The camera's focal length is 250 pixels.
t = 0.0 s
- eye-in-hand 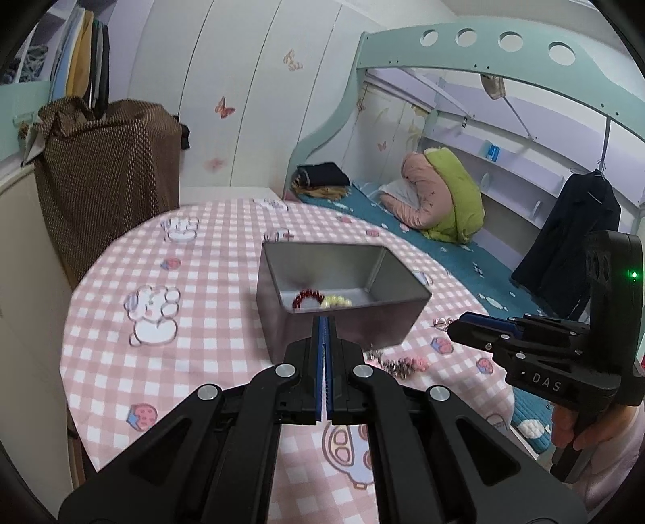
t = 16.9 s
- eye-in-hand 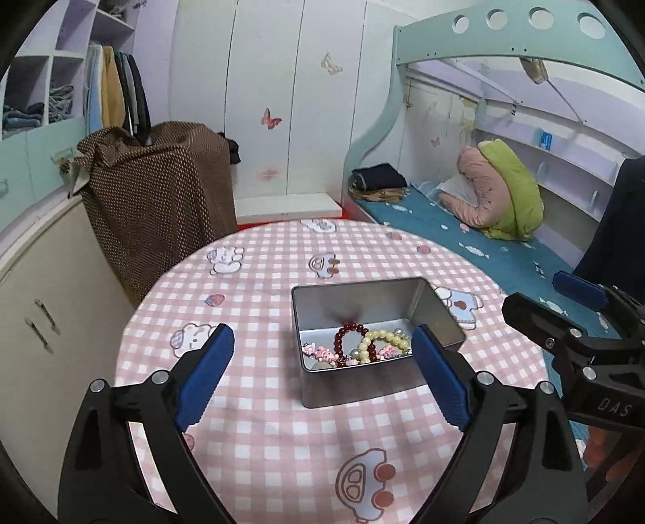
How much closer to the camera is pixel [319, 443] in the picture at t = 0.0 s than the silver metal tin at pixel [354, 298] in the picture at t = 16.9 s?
11.2 centimeters
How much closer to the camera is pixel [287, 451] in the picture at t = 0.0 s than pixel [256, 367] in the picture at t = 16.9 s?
9.4 centimeters
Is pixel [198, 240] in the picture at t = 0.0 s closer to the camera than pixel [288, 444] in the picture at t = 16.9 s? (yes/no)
no
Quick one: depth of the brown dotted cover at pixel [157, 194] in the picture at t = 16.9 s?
about 63.7 centimeters
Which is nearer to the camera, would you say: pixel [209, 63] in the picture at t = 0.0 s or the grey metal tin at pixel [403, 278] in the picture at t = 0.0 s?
the grey metal tin at pixel [403, 278] in the picture at t = 0.0 s
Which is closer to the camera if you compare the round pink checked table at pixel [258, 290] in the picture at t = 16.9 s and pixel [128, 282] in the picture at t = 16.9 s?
the round pink checked table at pixel [258, 290] in the picture at t = 16.9 s
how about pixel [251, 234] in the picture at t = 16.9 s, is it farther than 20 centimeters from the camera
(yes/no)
yes
